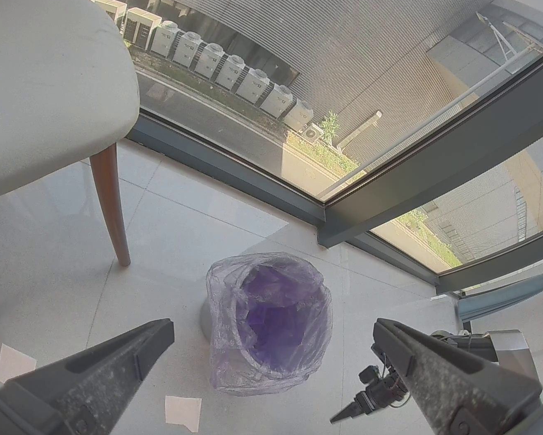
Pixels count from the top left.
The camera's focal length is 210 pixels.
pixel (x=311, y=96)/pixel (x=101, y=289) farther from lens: Pixel (x=311, y=96).
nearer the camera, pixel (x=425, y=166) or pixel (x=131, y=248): Pixel (x=131, y=248).
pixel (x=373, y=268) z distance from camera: 102.6 centimetres.
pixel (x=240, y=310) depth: 30.0 centimetres.
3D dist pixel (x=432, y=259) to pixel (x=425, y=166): 107.7 centimetres.
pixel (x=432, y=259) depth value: 127.1 centimetres.
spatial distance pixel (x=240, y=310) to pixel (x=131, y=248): 33.3 centimetres.
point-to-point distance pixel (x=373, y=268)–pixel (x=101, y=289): 111.0 centimetres.
